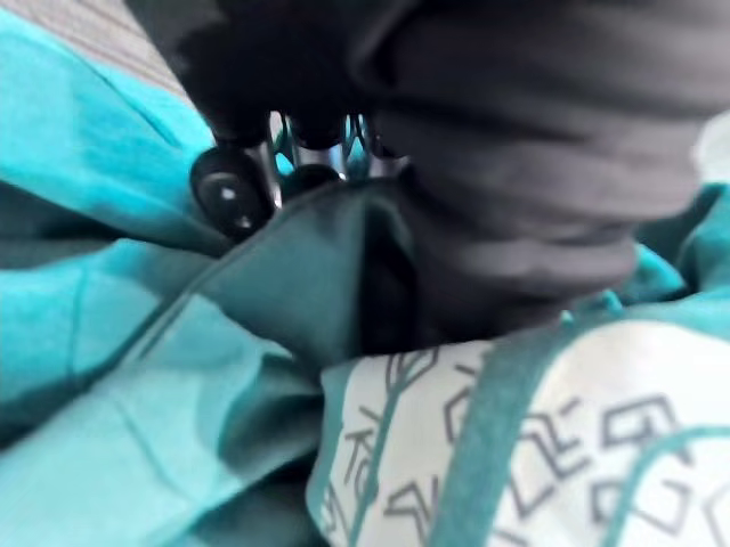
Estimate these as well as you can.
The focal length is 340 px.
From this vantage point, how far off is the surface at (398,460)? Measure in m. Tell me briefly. It's 0.073 meters away.
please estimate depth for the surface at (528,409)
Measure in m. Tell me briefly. The camera is 0.056 meters from the surface at (528,409).
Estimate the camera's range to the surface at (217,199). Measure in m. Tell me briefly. The camera is 0.101 meters from the surface at (217,199).
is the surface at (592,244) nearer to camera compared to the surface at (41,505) yes
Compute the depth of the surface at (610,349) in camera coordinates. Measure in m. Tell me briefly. It's roughly 0.044 meters from the lens.
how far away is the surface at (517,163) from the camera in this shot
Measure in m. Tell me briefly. 0.063 meters from the camera.
